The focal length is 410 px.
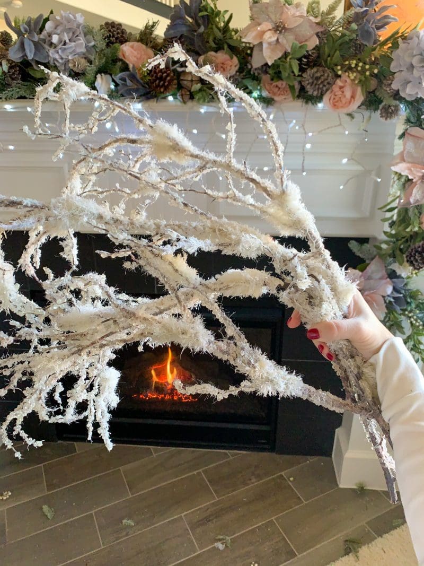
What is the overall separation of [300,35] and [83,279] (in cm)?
81

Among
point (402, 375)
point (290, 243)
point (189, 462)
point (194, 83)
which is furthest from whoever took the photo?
point (189, 462)

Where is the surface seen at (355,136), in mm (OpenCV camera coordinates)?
(423, -432, 1202)

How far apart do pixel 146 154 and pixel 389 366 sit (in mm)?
487

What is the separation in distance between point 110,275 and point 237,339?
995 mm

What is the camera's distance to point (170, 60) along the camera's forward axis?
1072 millimetres

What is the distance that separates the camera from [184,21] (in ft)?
3.37

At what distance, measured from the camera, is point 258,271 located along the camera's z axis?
547 millimetres

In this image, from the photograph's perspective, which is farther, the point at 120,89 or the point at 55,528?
the point at 55,528

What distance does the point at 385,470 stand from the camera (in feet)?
2.23

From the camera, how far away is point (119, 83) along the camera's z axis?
110 centimetres

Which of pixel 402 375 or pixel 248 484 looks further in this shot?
pixel 248 484

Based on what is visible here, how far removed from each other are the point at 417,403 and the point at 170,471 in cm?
129

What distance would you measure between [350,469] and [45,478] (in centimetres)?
119

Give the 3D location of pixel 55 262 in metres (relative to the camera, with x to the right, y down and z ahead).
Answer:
(-0.57, -0.08, 1.48)

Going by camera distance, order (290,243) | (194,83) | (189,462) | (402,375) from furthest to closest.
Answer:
(189,462), (290,243), (194,83), (402,375)

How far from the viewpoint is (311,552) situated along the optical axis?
4.38 feet

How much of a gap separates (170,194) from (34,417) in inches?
61.4

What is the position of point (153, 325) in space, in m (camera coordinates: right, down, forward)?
(-0.08, 0.06, 0.55)

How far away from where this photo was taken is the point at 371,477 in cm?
156

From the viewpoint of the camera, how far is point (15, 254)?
4.85 feet

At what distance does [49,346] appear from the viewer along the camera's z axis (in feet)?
1.98

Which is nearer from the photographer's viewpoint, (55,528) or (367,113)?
(367,113)
